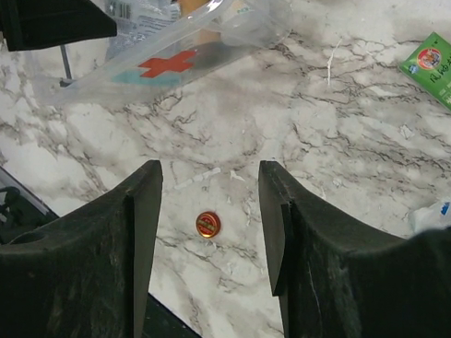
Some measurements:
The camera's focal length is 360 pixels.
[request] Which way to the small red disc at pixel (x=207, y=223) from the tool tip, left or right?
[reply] The answer is left.
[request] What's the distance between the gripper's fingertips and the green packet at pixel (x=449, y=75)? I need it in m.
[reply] roughly 0.195 m
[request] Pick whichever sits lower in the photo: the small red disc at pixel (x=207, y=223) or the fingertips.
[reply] The small red disc at pixel (x=207, y=223) is lower in the photo.
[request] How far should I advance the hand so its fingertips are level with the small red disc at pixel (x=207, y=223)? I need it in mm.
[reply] About 74 mm along the axis.
